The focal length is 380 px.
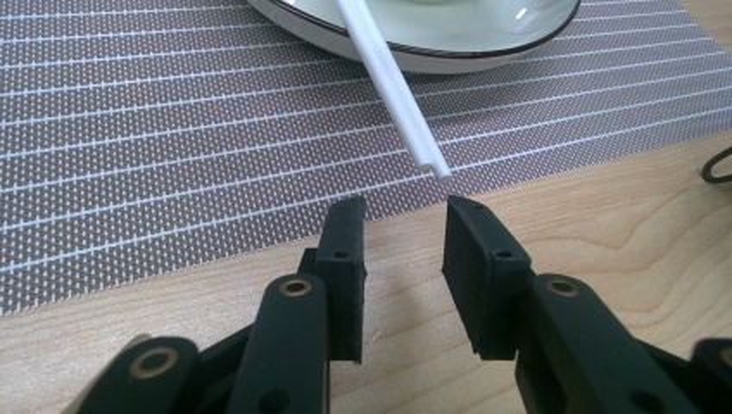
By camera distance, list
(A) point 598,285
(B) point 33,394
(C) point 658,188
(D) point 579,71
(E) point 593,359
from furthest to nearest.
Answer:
(D) point 579,71
(C) point 658,188
(A) point 598,285
(B) point 33,394
(E) point 593,359

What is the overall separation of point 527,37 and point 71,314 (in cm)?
19.8

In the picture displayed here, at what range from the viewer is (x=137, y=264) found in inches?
4.37

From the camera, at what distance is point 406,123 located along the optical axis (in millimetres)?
105

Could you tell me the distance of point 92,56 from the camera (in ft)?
0.460

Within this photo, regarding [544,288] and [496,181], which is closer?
[544,288]

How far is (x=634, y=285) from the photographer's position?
14.1cm

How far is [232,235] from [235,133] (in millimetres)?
40

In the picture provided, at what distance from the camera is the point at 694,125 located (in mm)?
193

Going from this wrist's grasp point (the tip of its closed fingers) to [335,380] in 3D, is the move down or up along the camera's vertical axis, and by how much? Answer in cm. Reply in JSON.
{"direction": "down", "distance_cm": 4.3}

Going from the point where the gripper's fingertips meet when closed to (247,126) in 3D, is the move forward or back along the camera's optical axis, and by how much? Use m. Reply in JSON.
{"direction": "forward", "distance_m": 0.026}

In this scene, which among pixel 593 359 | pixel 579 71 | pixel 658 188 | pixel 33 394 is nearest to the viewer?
pixel 593 359

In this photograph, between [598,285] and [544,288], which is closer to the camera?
[544,288]

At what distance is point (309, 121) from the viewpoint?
0.146 meters

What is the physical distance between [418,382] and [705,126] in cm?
20.4

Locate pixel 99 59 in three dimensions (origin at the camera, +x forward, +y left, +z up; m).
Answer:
(0.140, 0.101, 0.056)

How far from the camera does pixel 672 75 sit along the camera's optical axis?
0.209 meters

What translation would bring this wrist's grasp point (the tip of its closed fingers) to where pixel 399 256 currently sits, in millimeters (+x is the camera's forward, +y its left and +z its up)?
(15, -2, -9)

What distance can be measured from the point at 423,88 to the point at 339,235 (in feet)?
0.353

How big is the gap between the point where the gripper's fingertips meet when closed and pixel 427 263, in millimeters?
23

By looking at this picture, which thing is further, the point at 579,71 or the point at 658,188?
the point at 579,71

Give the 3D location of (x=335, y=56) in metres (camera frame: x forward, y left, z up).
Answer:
(0.164, 0.014, 0.066)

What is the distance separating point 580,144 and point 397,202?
96 mm

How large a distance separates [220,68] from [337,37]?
0.054 meters

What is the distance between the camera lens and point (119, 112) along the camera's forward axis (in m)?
0.132

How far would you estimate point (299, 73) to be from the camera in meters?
0.156

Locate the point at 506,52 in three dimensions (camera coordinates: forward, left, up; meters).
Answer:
(0.138, -0.052, 0.057)
